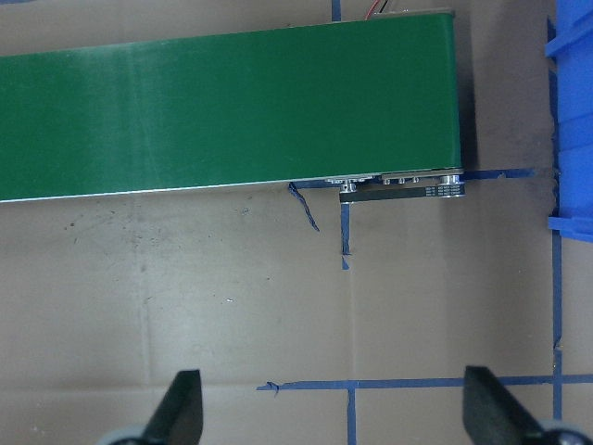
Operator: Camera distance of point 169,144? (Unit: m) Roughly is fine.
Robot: about 0.44 metres
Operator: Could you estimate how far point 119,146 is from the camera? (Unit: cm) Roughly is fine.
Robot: about 44 centimetres
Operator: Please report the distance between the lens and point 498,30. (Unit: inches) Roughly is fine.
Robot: about 19 inches
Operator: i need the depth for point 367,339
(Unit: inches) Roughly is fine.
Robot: about 20 inches
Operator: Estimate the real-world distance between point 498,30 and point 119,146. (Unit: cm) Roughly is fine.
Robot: about 43 centimetres
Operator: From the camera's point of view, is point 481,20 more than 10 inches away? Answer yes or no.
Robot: yes
